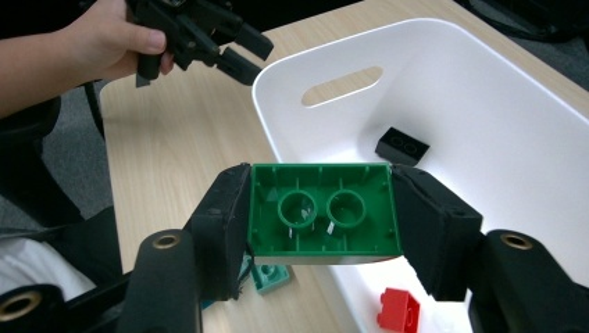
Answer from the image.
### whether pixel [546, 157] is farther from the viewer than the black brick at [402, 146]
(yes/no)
No.

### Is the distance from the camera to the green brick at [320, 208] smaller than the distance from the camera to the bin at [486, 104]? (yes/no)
Yes.

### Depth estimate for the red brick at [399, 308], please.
24 cm.

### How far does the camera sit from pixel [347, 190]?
9 cm.

